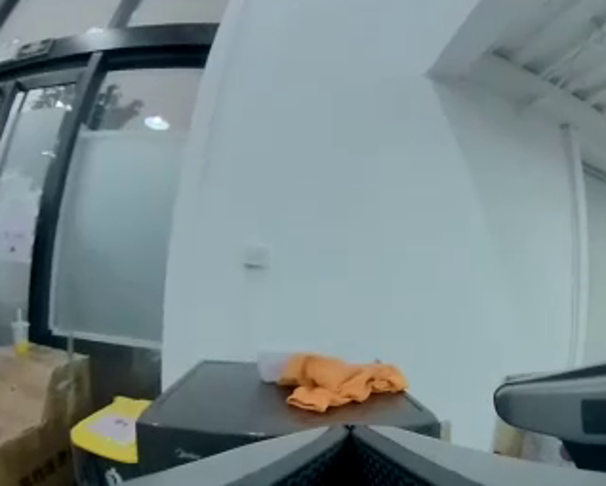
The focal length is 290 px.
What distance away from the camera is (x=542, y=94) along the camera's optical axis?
4.613 feet

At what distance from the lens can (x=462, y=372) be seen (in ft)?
4.021

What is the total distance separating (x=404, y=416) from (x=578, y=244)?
1.819 m

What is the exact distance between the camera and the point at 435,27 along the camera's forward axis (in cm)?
143.2

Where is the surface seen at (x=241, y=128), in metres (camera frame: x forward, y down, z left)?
(1.365, -0.547, 0.300)

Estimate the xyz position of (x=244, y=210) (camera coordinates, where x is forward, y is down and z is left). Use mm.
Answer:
(1303, -146, 260)

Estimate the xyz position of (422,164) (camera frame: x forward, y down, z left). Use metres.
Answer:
(1.376, -0.411, -0.591)

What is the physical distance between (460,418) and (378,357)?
606 mm

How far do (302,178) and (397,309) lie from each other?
75.4 centimetres

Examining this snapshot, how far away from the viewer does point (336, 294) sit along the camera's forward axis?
1.260 metres

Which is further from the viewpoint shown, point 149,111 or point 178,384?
point 149,111

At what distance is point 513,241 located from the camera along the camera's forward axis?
1352 mm

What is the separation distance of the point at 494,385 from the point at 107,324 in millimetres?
2220

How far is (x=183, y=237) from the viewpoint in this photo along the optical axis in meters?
1.267

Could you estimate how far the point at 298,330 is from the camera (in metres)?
1.229

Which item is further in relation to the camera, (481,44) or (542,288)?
(542,288)

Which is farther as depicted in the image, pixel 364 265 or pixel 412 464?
pixel 364 265

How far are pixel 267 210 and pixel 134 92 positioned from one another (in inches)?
54.48

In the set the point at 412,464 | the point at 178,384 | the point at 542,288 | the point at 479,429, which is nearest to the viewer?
the point at 412,464

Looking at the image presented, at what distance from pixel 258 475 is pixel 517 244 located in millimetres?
1762

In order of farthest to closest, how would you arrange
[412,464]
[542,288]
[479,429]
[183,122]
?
[183,122] > [542,288] > [479,429] > [412,464]

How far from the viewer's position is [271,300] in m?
1.246

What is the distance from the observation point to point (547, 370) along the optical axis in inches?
49.32
